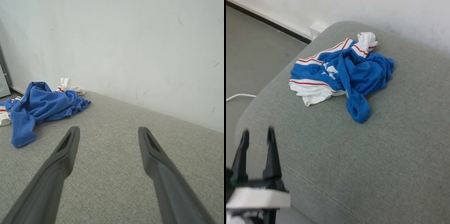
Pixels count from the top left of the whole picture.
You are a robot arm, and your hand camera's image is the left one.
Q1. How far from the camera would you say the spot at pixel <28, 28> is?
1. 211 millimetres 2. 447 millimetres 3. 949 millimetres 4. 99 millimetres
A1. 3.

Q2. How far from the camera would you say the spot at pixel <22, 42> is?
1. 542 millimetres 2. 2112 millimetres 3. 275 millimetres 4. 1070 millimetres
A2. 4.

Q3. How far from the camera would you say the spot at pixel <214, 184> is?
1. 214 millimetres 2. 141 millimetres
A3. 1.

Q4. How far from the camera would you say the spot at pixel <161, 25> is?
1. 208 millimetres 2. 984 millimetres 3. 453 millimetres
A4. 3.

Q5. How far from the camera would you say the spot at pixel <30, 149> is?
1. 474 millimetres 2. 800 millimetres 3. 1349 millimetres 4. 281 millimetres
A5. 4.

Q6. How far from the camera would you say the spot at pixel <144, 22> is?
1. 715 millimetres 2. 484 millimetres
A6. 2.

